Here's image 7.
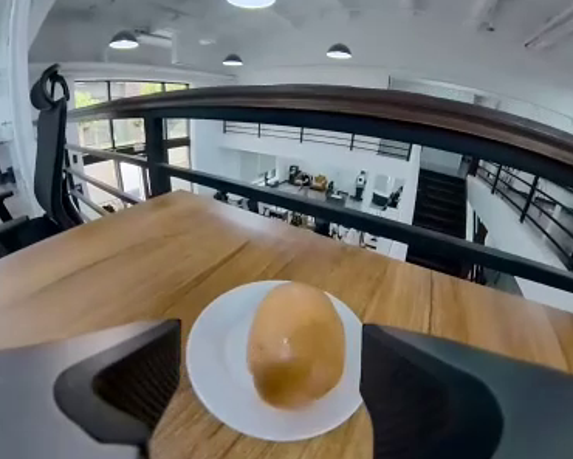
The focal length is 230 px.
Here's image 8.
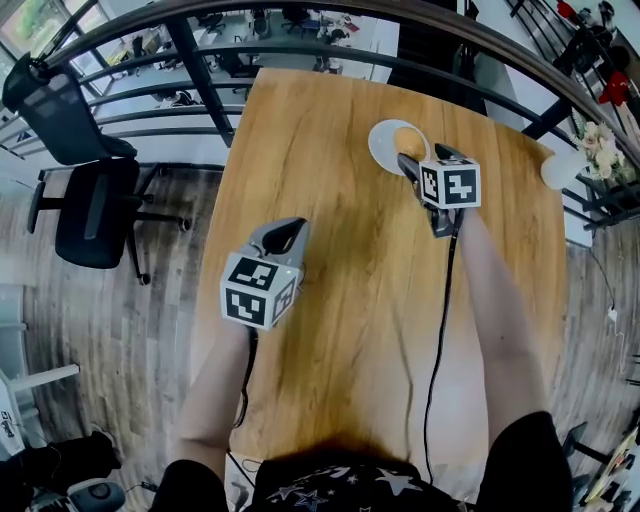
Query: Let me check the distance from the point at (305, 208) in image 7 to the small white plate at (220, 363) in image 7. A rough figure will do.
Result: Approximately 36 centimeters.
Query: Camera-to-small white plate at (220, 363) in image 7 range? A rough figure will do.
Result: I'd say 17 centimeters.
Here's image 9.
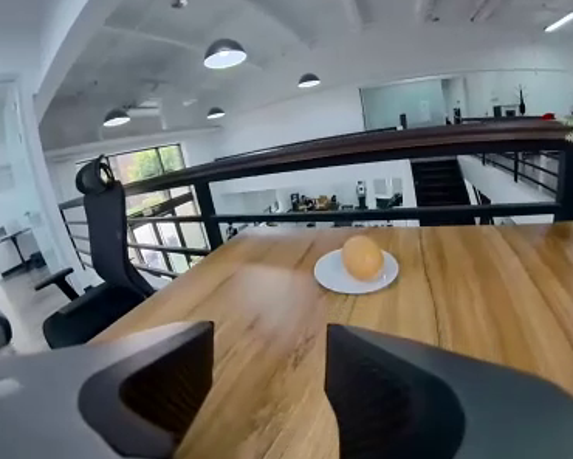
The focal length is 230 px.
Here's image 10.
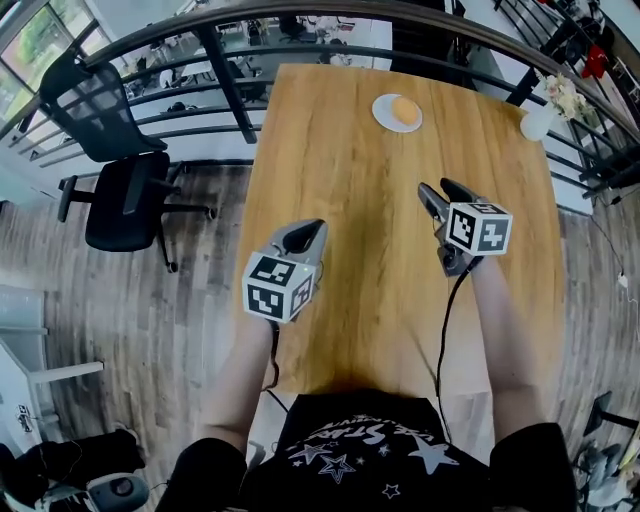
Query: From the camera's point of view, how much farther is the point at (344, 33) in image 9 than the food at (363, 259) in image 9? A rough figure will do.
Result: Depth difference is 404 centimeters.
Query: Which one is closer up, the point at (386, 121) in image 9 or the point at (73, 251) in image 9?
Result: It looks like the point at (73, 251) in image 9 is nearer.
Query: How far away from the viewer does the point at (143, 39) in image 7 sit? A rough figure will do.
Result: Around 339 centimeters.
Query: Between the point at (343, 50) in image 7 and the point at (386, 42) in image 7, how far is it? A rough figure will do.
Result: ~123 centimeters
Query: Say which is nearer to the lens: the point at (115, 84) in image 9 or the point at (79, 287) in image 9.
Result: The point at (79, 287) in image 9, by the look of it.
